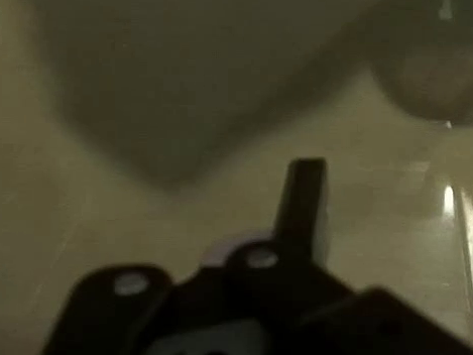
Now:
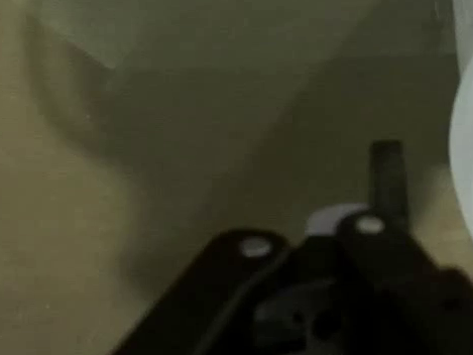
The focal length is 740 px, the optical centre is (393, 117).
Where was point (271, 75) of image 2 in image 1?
[301, 23]
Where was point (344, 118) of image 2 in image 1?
[358, 68]
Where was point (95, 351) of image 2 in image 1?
[101, 236]
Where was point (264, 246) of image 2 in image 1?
on the gripper
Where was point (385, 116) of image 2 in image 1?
[394, 72]
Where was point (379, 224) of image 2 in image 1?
on the gripper
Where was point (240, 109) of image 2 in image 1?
[268, 48]
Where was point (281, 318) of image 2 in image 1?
on the gripper
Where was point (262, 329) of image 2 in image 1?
on the gripper
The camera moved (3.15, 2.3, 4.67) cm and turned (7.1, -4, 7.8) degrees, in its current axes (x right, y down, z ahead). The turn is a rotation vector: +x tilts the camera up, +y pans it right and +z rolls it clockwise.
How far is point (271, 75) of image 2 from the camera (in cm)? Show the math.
In image 1: (301, 23)
Lens distortion: small
Corrected for the turn = (301, 23) rotated by (-7.1, 4, -7.8) degrees = (348, 125)
Disparity in x = 348 - 271 = 77 px
Pixels from centre = 348 - 393 = -45 px
Depth = (focal length · move right - pixels from centre · move ahead) / disparity = (740 · 3.15 - (-45) · 4.67) / 77 = (2331 - (-210.15)) / 77 = 2541.15 / 77 = 33.0 cm
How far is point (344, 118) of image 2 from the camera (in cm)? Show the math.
In image 1: (358, 68)
Lens distortion: small
Corrected for the turn = (358, 68) rotated by (-7.1, 4, -7.8) degrees = (410, 161)
Disparity in x = 410 - 344 = 66 px
Pixels from centre = 410 - 393 = 17 px
Depth = (focal length · move right - pixels from centre · move ahead) / disparity = (740 · 3.15 - 17 · 4.67) / 66 = (2331 - 79.39) / 66 = 2251.61 / 66 = 34.1 cm
